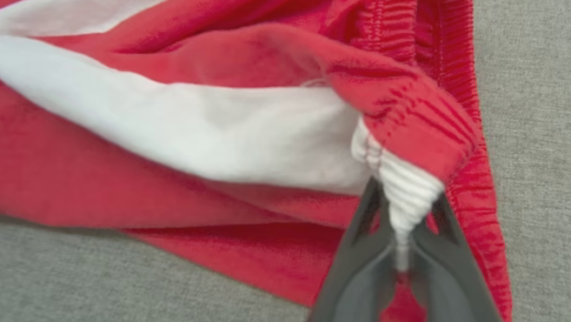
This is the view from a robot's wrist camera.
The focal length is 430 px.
In the actual world, the spot at pixel column 570, row 62 is how far from the spot at pixel column 536, row 300? Answer in a sentence.
I get 109 millimeters.

Straight-line distance, the spot at pixel column 227, row 225 to the spot at pixel column 408, row 49? Tell me briefly.
About 87 millimeters.

What distance is the spot at pixel column 519, row 48 from the camera at? Answer in a sentence.
The camera is 177 millimeters from the spot at pixel column 519, row 48.

Tell me: the spot at pixel column 536, row 300 or the spot at pixel column 462, row 65, which is nearer the camera? Answer in a sentence.
The nearer one is the spot at pixel column 536, row 300.

what is distance between the spot at pixel column 26, row 196 and the spot at pixel column 462, row 65
Tell me briefly.
Around 164 millimeters.

